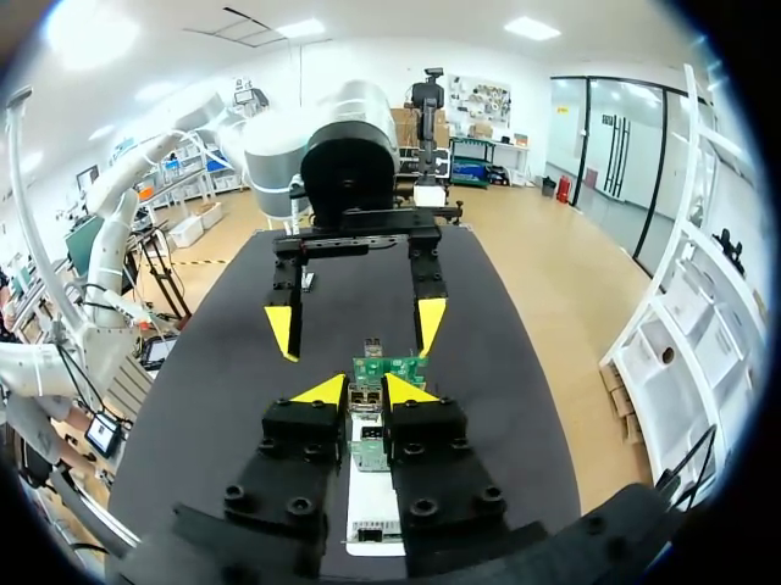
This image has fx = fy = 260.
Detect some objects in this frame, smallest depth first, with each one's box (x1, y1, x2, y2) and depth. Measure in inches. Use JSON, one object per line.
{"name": "white plastic bin", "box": [170, 216, 204, 247], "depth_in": 94.8}
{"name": "white plastic bin", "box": [200, 202, 223, 229], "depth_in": 108.2}
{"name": "red fire extinguisher", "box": [556, 177, 571, 202], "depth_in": 120.3}
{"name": "cardboard box", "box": [470, 122, 493, 140], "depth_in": 125.2}
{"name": "black trash can", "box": [542, 177, 556, 197], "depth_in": 126.7}

